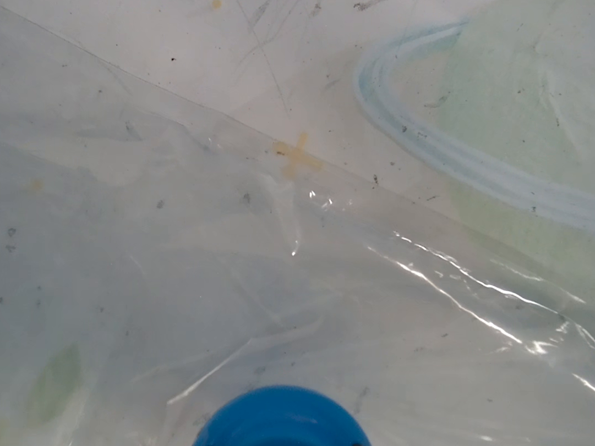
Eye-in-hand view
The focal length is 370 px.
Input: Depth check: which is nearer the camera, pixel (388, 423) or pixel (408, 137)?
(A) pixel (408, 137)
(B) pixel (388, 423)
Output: B
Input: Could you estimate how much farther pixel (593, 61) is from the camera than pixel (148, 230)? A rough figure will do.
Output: 2 inches
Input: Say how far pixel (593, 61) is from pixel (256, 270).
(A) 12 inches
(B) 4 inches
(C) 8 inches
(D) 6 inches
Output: C
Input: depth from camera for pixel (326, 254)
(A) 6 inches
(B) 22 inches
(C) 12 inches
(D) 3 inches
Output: A
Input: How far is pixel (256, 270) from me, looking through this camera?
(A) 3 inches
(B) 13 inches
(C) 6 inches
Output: C
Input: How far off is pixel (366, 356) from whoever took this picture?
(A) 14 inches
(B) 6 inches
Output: B
